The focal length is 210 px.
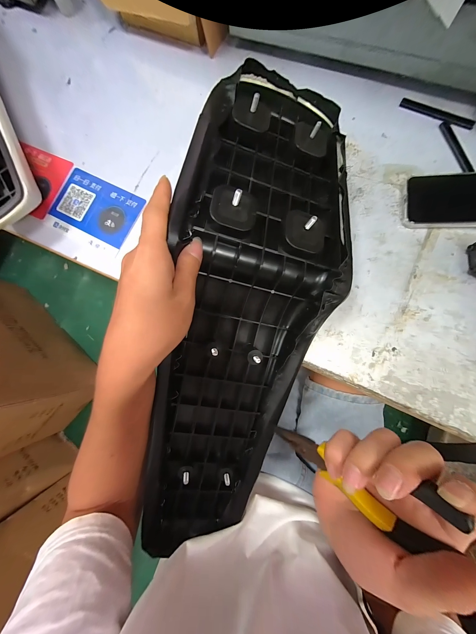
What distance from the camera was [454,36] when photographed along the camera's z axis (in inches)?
10.63

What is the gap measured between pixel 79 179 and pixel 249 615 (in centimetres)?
64.5

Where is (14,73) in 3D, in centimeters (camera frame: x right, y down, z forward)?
(-45.5, -49.6, 42.5)

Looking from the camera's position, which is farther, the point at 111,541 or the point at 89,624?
the point at 111,541

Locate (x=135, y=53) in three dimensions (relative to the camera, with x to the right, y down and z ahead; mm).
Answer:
(-202, -519, 410)

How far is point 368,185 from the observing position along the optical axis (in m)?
0.325

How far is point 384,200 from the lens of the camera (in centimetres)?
31.9

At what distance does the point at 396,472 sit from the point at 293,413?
1.049ft

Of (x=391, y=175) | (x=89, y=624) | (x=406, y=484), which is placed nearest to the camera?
(x=406, y=484)

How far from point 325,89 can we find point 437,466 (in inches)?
20.66

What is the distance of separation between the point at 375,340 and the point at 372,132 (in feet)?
1.100

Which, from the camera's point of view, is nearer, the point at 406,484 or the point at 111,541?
the point at 406,484

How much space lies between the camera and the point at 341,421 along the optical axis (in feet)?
1.240

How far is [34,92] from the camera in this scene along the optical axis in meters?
0.413

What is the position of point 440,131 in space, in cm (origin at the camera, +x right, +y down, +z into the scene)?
(31.3, -28.6, 32.1)

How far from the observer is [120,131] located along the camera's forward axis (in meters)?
0.399

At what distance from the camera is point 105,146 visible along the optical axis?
392mm

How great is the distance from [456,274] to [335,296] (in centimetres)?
23.0

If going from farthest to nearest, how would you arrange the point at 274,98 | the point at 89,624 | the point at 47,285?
the point at 47,285 > the point at 274,98 > the point at 89,624

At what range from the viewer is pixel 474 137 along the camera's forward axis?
12.48 inches

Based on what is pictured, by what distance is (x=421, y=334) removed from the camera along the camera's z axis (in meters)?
0.296

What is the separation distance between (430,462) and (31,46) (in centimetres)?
90.2

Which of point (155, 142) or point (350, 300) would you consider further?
point (155, 142)
